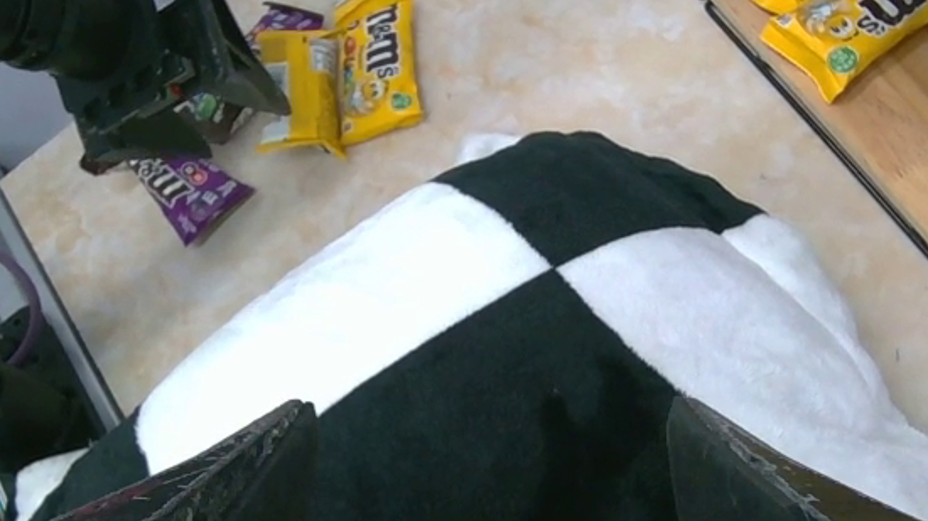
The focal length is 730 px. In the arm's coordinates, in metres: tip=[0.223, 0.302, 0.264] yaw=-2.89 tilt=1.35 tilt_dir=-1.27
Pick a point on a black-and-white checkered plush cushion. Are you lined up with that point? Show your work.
Black-and-white checkered plush cushion: at (567, 289)
Spot straight below the gripper: (550, 496)
Offset right in the image ≈ 0.005 m
Offset up in the image ≈ 0.079 m
Image right, in the arm's axes = (cos(yaw), sin(yaw)) = (cos(-2.89), sin(-2.89)) = (-0.969, -0.249)
Image up, in the arm's axes = (-sin(yaw), cos(yaw)) = (0.249, -0.969)
Move = offset right × image right + offset up × image up = 0.005 × (-0.969, -0.249) + 0.079 × (0.249, -0.969) = (0.015, -0.078) m
Goal = tip + move = (0.223, 0.302) + (0.015, -0.078) = (0.238, 0.224) m
Length of the move = √(0.015² + (-0.078)²) = 0.079 m
Lined up (within 0.02 m)? 0.079 ≥ 0.02, so no
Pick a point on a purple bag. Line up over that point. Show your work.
Purple bag: at (196, 191)
Spot straight below the gripper: (550, 496)
Offset right in the image ≈ -0.275 m
Offset up in the image ≈ 0.268 m
Image right, in the arm's axes = (cos(yaw), sin(yaw)) = (cos(-2.89), sin(-2.89)) = (-0.969, -0.249)
Image up, in the arm's axes = (-sin(yaw), cos(yaw)) = (0.249, -0.969)
Move = offset right × image right + offset up × image up = -0.275 × (-0.969, -0.249) + 0.268 × (0.249, -0.969) = (0.333, -0.191) m
Goal = tip + move = (0.223, 0.302) + (0.333, -0.191) = (0.556, 0.111) m
Length of the move = √(0.333² + (-0.191)²) = 0.384 m
Lined up before the move (within 0.02 m)? 0.384 ≥ 0.02, so no
